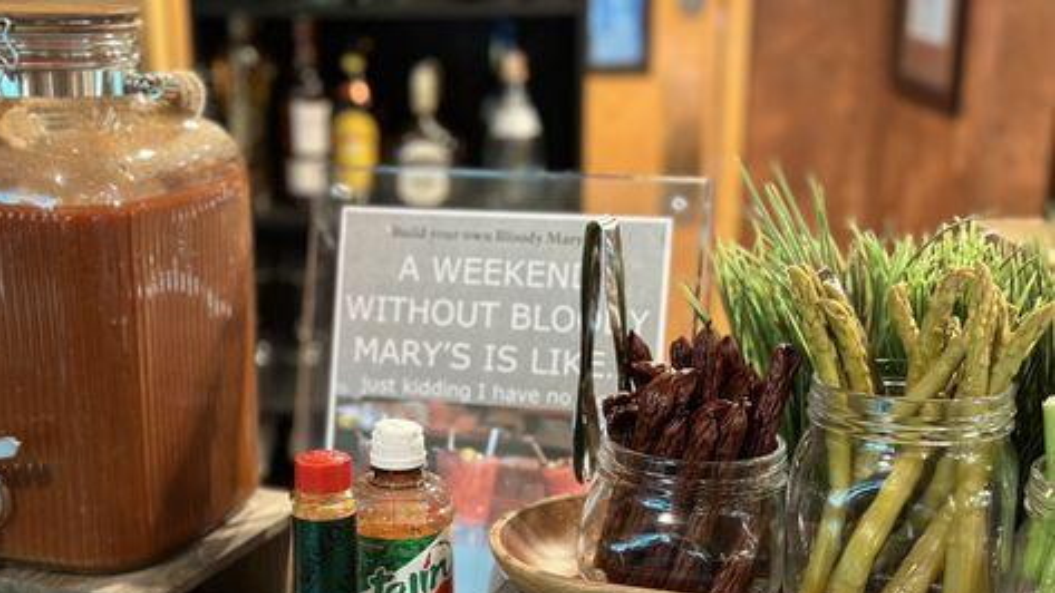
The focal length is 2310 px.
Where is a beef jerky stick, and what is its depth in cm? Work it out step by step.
Position in the image: (708, 507)
Opposite edges: (683, 589), (739, 404)
Apparent size = √((739 − 683)² + (589 − 404)²) = 193 px
True size ≈ 9.3 cm
Distance from the camera = focal length × true size / apparent size = 2310 × 9.3 / 193 = 111.3 cm
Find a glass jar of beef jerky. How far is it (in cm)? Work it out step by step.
Position in the image: (685, 525)
Opposite edges: (583, 516), (781, 529)
Apparent size = √((781 − 583)² + (529 − 516)²) = 198 px
True size ≈ 9.6 cm
Distance from the camera = focal length × true size / apparent size = 2310 × 9.6 / 198 = 112.0 cm
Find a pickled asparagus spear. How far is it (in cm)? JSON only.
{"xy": [971, 478], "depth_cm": 108.1}
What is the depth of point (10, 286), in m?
1.228
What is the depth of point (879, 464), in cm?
109.0
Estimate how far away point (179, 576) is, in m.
1.277
